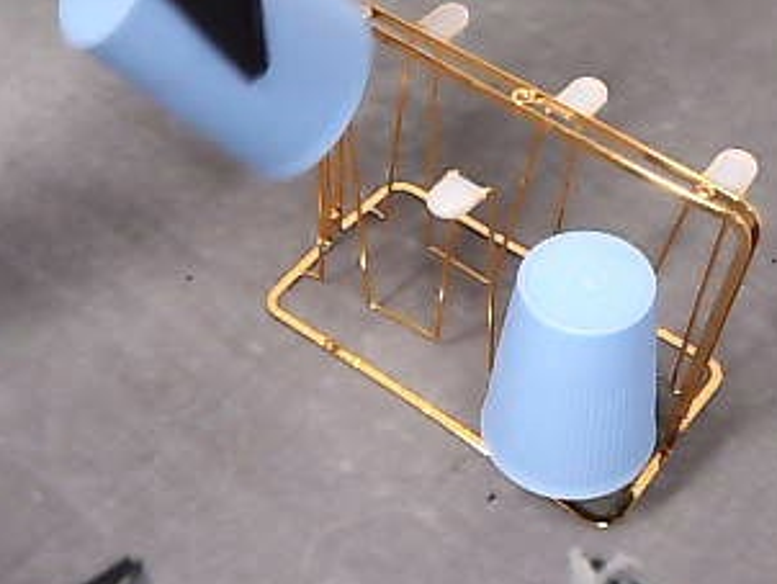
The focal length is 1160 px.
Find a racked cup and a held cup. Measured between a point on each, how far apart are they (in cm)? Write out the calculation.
Racked cup: at (572, 371), depth ≈ 46.4 cm
Held cup: at (284, 99), depth ≈ 47.4 cm
Gap across the image ≈ 16.1 cm
Depth gap = 47.4 - 46.4 = 1.0 cm
Straight-line distance = sqrt(gap across the image^2 + depth gap^2) = sqrt(16.1^2 + 1.0^2) = 16.1 cm
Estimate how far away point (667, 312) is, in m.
0.646
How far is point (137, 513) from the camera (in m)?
0.561
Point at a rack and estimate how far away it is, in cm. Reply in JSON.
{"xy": [361, 330], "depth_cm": 63.2}
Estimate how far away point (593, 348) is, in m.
0.452
